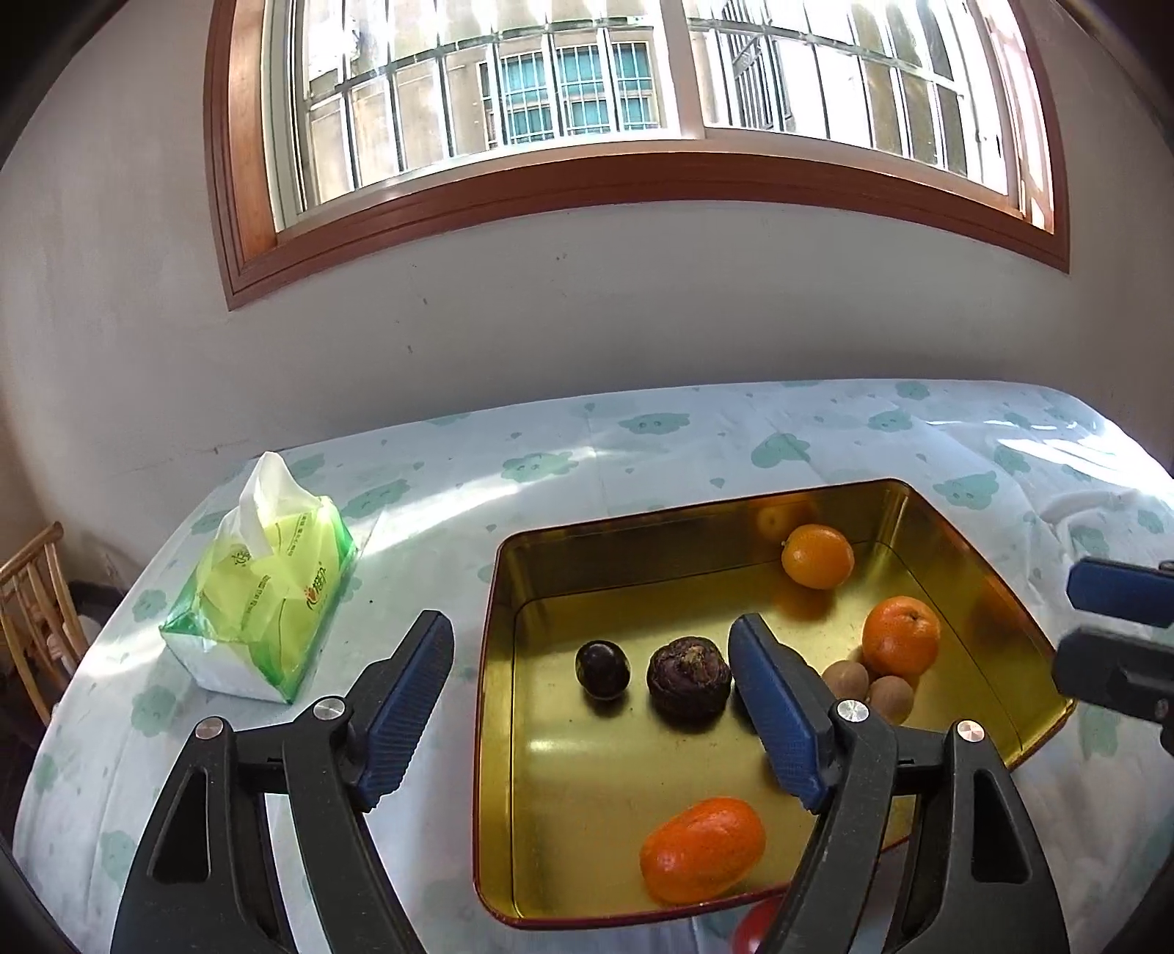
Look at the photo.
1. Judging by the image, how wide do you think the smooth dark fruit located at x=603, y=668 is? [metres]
0.023 m
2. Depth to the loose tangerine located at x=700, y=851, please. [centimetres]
10.0 cm
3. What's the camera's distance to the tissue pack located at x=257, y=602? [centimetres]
19.2 cm
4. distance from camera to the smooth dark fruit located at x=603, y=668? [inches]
7.2 in
